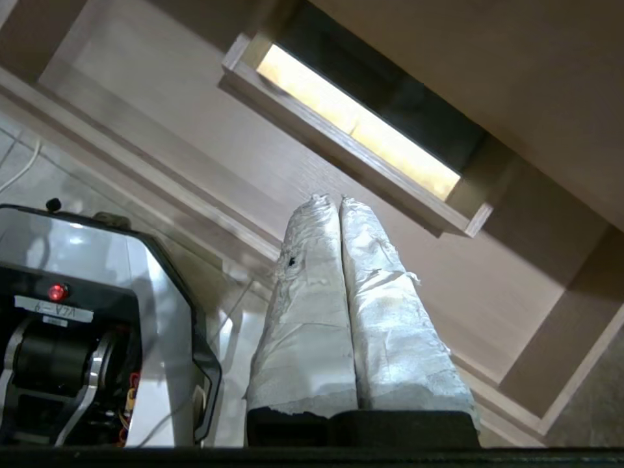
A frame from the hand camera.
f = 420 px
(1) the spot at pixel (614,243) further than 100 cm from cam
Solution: No
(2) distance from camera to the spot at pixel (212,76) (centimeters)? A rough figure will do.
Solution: The camera sees the spot at pixel (212,76) at a depth of 67 cm.
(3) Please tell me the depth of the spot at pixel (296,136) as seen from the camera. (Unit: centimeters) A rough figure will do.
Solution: From the viewpoint of this photo, the spot at pixel (296,136) is 70 cm away.
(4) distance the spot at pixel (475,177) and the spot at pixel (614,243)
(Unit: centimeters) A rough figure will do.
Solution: The spot at pixel (475,177) and the spot at pixel (614,243) are 25 cm apart.
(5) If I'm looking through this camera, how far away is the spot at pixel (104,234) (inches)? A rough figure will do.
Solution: Seen from the camera, the spot at pixel (104,234) lies at a depth of 26 in.
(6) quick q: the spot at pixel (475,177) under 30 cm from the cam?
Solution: No
